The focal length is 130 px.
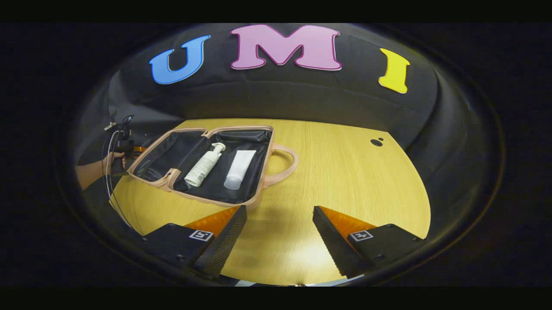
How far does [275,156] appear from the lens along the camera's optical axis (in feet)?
1.281

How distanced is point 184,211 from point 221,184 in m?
0.146

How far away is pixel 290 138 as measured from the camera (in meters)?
0.452

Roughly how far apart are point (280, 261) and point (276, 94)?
574 millimetres

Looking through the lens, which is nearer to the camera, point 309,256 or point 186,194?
point 309,256

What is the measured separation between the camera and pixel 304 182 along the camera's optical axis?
321 millimetres

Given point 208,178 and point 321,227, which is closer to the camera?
point 321,227

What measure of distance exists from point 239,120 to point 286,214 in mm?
517

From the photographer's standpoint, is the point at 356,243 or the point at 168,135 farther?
the point at 168,135

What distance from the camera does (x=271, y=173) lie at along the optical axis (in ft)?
1.140

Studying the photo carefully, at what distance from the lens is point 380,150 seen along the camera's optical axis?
0.404 metres

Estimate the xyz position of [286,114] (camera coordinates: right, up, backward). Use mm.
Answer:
(42, 246, -520)

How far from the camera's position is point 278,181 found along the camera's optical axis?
31.5 centimetres

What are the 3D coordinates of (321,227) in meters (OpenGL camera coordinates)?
(0.045, -0.071, -0.111)

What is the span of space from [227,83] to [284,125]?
32.0 cm

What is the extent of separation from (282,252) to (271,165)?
262 mm

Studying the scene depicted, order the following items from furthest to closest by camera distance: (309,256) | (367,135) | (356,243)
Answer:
(367,135) → (309,256) → (356,243)

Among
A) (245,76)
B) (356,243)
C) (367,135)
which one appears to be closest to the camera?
(356,243)

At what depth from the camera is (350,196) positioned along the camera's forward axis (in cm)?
28.3

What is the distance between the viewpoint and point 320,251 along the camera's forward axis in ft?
0.635

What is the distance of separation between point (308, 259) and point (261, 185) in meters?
0.210

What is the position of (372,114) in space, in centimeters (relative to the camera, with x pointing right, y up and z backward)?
(41.9, 25.2, -39.3)

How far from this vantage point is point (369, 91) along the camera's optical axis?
0.301 metres
